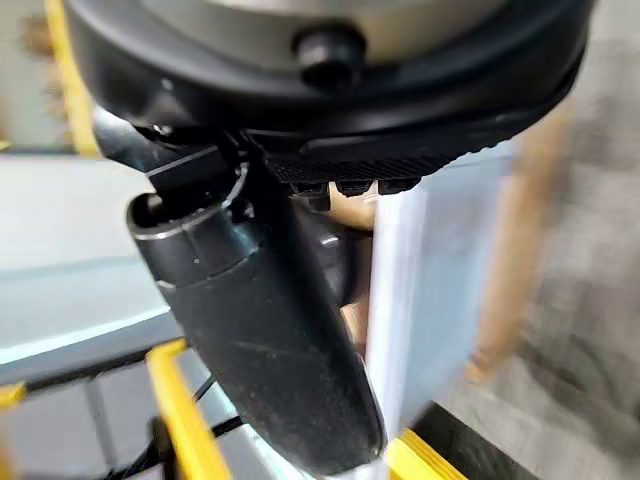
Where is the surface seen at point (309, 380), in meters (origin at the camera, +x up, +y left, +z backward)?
(-0.033, 0.003, -0.078)

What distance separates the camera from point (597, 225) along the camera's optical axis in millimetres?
511

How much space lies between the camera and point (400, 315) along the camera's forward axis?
0.301 metres

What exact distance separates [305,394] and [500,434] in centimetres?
85.0

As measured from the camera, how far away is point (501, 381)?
2.243 ft

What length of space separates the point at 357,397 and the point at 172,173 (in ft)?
0.253

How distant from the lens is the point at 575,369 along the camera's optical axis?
57.0 cm

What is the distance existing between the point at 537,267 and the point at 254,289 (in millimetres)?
686

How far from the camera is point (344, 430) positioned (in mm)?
89

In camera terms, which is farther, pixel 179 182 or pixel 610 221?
pixel 610 221

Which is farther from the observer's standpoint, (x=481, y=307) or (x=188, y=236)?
(x=481, y=307)

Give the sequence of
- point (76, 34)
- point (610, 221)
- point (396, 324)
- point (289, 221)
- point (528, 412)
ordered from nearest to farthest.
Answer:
point (76, 34) → point (289, 221) → point (396, 324) → point (610, 221) → point (528, 412)

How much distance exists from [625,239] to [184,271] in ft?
2.217

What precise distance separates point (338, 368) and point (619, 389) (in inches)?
28.05

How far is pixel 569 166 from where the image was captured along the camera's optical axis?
52.7 centimetres

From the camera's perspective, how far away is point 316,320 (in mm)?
74

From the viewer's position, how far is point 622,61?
1.478 ft

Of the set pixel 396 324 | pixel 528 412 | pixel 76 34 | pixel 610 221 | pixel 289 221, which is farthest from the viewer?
pixel 528 412

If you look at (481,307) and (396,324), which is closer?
(396,324)

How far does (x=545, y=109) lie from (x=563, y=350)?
2.310 feet

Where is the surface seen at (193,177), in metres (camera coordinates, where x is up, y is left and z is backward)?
(0.015, 0.026, -0.061)

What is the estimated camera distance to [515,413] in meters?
0.670

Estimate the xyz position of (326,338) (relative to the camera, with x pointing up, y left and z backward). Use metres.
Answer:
(-0.022, -0.002, -0.077)
